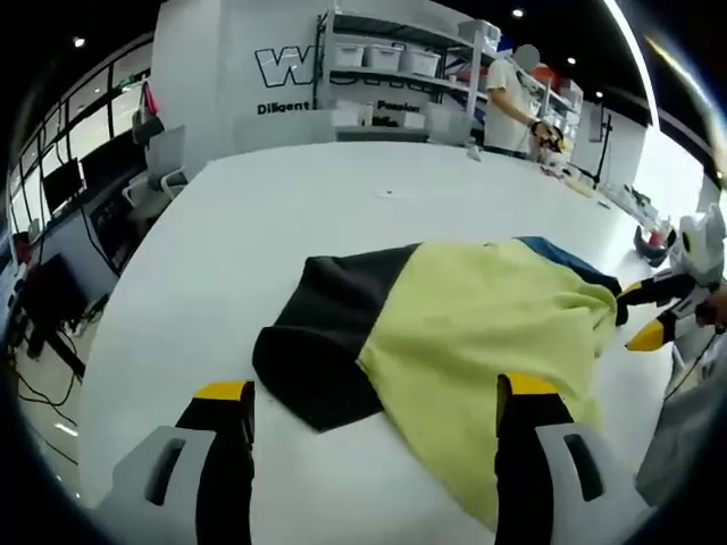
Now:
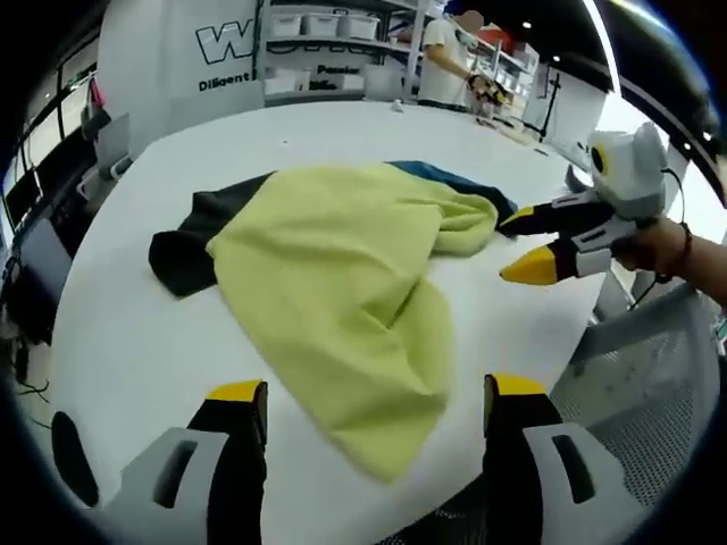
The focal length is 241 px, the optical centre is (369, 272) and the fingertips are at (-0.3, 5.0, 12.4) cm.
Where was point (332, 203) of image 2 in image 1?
[488, 297]
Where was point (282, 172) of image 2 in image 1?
[425, 247]
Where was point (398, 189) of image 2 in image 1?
[536, 276]
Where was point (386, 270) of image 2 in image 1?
[571, 396]
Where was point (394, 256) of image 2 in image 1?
[575, 377]
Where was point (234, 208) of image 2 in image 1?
[378, 295]
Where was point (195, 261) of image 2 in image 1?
[334, 373]
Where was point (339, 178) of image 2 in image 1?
[484, 261]
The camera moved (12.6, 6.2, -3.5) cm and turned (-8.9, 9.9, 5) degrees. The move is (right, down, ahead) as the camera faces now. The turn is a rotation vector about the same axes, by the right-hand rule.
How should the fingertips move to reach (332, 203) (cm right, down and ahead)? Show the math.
In image 1: (488, 297)
Lens distortion: too large to triangulate
Depth ≈ 27.5 cm
Right of the camera ≈ -4.4 cm
Down from the camera ≈ -8.1 cm
From the fingertips = (right, down, depth) − fingertips = (-4.4, -8.1, 27.5) − (-0.3, 5.0, 12.4) = (-4.1, -13.1, 15.1) cm
If I closed now, would that point be between the fingertips? no
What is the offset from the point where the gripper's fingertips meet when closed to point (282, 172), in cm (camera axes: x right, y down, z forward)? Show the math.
In image 1: (425, 247)
Lens distortion: too large to triangulate
Depth ≈ 28.3 cm
Right of the camera ≈ -11.4 cm
Down from the camera ≈ -13.2 cm
From the fingertips = (right, down, depth) − fingertips = (-11.4, -13.2, 28.3) − (-0.3, 5.0, 12.4) = (-11.1, -18.2, 15.9) cm
If I closed now, would that point be between the fingertips? no
